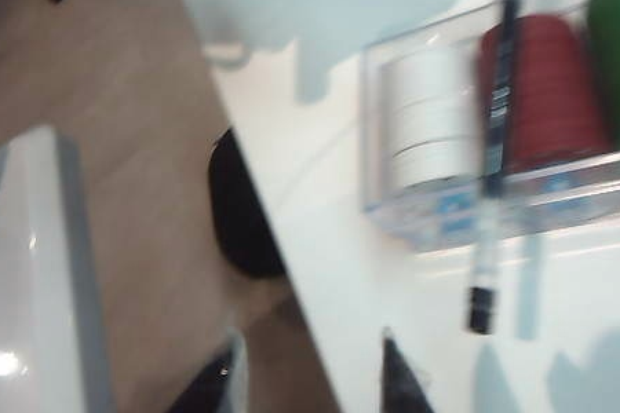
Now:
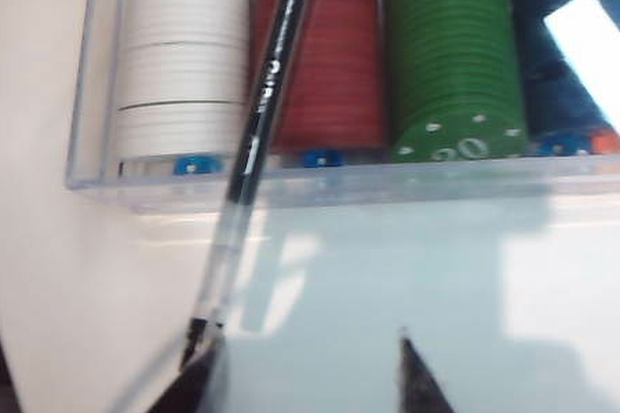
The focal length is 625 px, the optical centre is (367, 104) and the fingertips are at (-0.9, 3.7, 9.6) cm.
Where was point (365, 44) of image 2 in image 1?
[574, 73]
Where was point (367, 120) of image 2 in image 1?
[587, 129]
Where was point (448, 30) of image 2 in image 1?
out of view
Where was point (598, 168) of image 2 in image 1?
out of view
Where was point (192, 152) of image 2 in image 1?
[447, 175]
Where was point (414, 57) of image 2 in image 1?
out of view
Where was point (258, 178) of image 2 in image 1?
[505, 178]
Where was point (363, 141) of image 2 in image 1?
[587, 146]
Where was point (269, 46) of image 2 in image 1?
[493, 79]
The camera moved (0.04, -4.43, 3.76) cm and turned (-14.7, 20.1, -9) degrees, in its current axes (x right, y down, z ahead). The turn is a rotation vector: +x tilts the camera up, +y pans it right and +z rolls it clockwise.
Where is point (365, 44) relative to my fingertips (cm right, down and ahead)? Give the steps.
In image 1: (574, 73)
Lens distortion: small
Without the rotation = (574, 73) rotated by (14.7, -20.1, 9) degrees = (366, -72)
Shift in y = -72 - 44 = -116 px
Pixels from centre = -72 - 104 = -176 px
Depth = (focal length * move down - pixels from centre * move ahead) / shift = (625 * (-4.43) - (-176) * 3.76) / (-116) = (-2768.75 - (-661.76)) / (-116) = -2106.99 / (-116) = 18.2 cm
Right of the camera = (x - centre x) * depth / focal length = (365 - 367) * 18.2 / 625 = -0.1 cm
Down from the camera = (y - centre y) * depth / focal length = (44 - 104) * 18.2 / 625 = -1.7 cm
From the fingertips = (right, down, depth) - fingertips = (-0.1, -1.7, 18.2) - (-0.9, 3.7, 9.6) = (0.8, -5.4, 8.6) cm
Between the fingers? no
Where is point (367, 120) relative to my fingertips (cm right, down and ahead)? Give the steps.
In image 1: (587, 129)
Lens distortion: small
Without the rotation = (587, 129) rotated by (14.7, -20.1, 9) degrees = (367, -15)
Shift in y = -15 - 120 = -135 px
Pixels from centre = -15 - 104 = -119 px
Depth = (focal length * move down - pixels from centre * move ahead) / shift = (625 * (-4.43) - (-119) * 3.76) / (-135) = (-2768.75 - (-447.44)) / (-135) = -2321.31 / (-135) = 17.2 cm
Right of the camera = (x - centre x) * depth / focal length = (367 - 367) * 17.2 / 625 = 0.0 cm
Down from the camera = (y - centre y) * depth / focal length = (120 - 104) * 17.2 / 625 = 0.4 cm
From the fingertips = (right, down, depth) - fingertips = (0.0, 0.4, 17.2) - (-0.9, 3.7, 9.6) = (0.9, -3.3, 7.6) cm
Between the fingers? no
